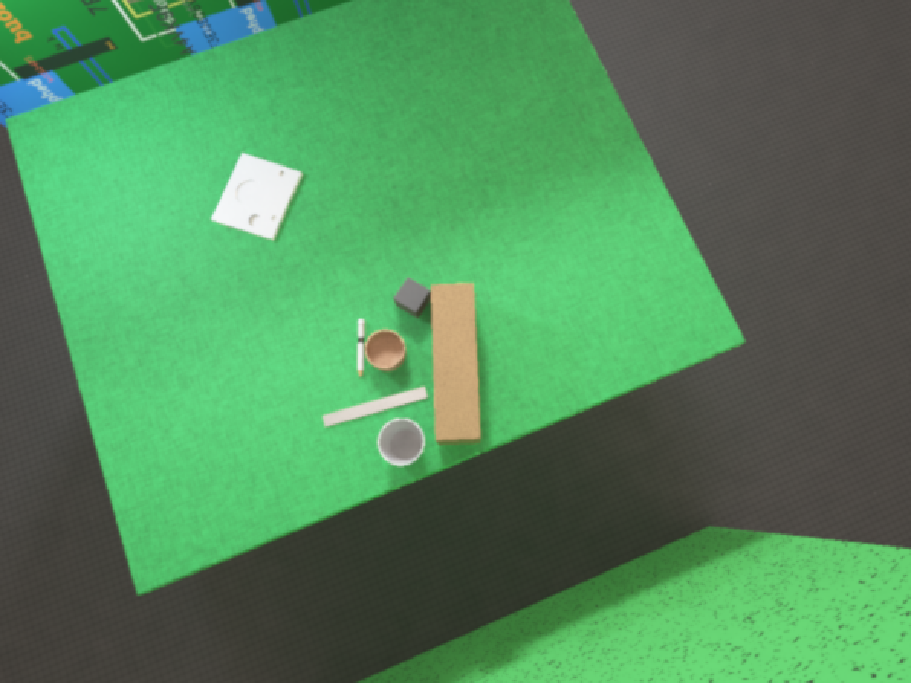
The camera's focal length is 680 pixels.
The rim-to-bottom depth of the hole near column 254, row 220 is 8mm.
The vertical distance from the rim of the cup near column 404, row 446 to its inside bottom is 60mm.
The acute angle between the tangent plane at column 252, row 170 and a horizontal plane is 0 deg.
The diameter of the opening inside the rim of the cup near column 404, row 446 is 60mm.
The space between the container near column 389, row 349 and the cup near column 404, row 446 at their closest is 82mm.
